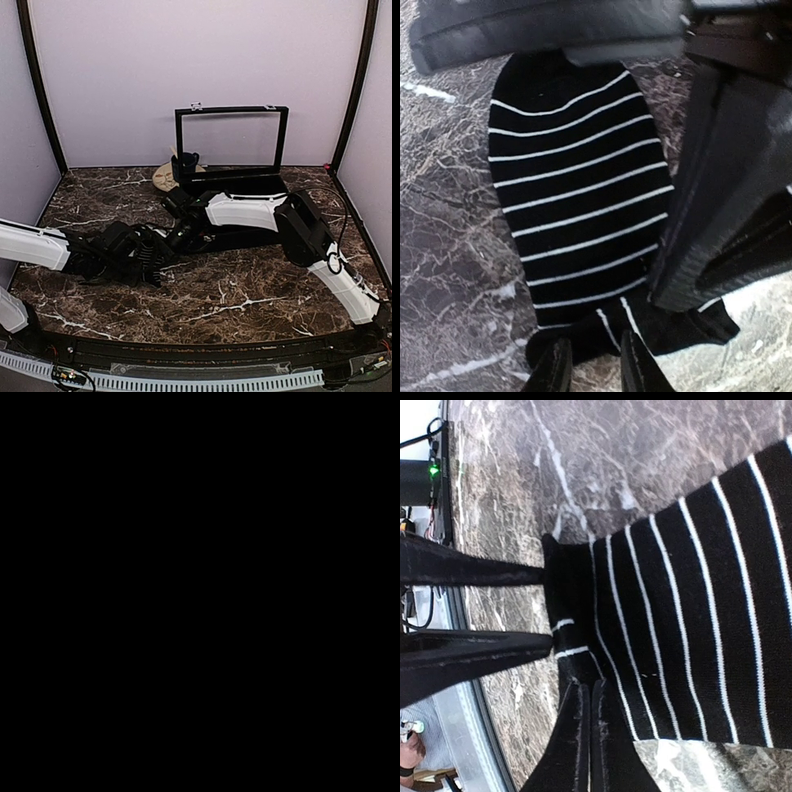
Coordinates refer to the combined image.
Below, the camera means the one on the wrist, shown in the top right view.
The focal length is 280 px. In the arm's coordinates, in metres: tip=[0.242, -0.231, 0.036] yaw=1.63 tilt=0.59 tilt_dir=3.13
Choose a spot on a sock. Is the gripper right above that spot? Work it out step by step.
Sock: pixel (580, 188)
Where the gripper would land: (593, 332)
Gap right in the image ≈ -0.004 m
Gap up in the image ≈ 0.060 m
Image right, in the arm's axes = (cos(yaw), sin(yaw)) = (cos(1.63), sin(1.63)) = (-0.059, 0.998)
Image up, in the arm's axes = (-sin(yaw), cos(yaw)) = (-0.998, -0.059)
Move = gap right × image right + gap up × image up = -0.004 × (-0.059, 0.998) + 0.060 × (-0.998, -0.059) = (-0.060, -0.008) m
Goal = tip + move = (0.242, -0.231) + (-0.060, -0.008) = (0.182, -0.239) m
Distance to move = √((-0.060)² + (-0.008)²) = 0.061 m
Lined up (within 0.02 m)? 0.061 ≥ 0.02, so no
